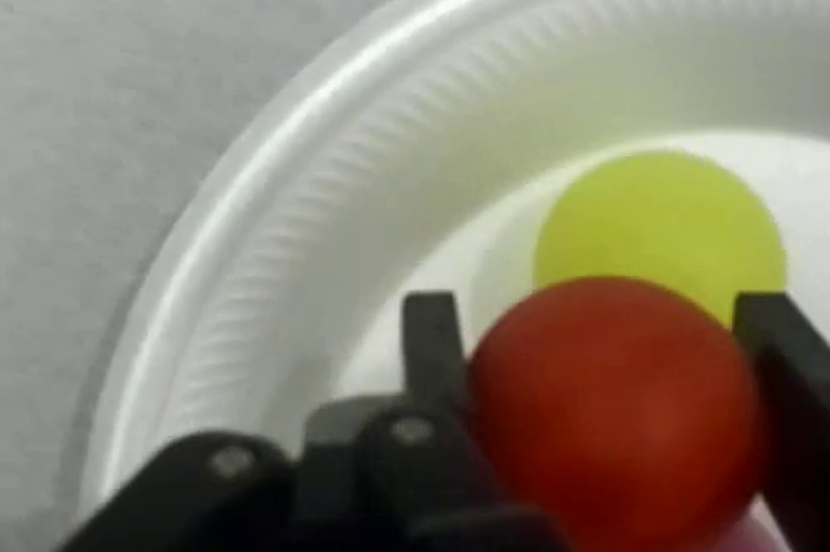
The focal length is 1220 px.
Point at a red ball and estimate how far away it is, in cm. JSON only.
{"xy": [617, 426], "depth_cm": 14.4}
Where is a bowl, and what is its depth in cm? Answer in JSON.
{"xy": [333, 210], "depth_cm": 20.2}
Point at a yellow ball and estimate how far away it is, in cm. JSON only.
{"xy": [659, 216], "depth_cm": 21.0}
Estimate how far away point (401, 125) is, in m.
0.201
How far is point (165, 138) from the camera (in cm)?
22.0
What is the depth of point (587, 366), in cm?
14.9
